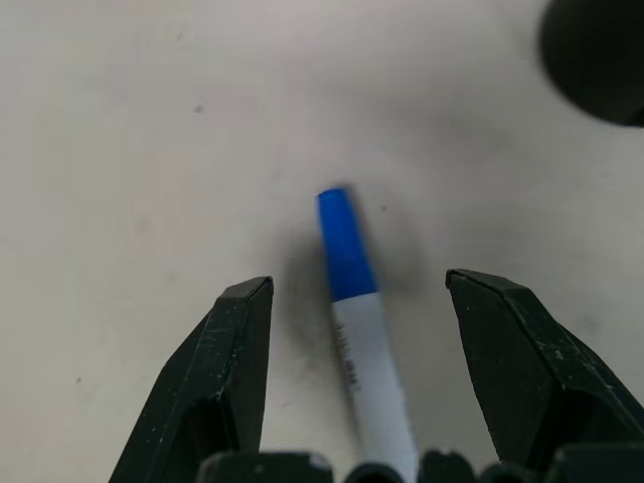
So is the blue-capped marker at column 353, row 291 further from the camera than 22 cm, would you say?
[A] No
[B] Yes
[A]
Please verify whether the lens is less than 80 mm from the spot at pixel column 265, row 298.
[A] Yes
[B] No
[B]
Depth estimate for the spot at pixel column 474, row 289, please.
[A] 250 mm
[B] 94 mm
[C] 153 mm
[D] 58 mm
[B]
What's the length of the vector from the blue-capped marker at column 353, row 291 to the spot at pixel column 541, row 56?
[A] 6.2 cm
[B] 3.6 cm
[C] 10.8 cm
[C]
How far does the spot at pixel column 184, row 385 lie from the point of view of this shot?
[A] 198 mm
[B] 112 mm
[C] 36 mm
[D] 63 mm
[D]
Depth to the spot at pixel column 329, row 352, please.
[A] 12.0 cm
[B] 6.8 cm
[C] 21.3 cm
[A]
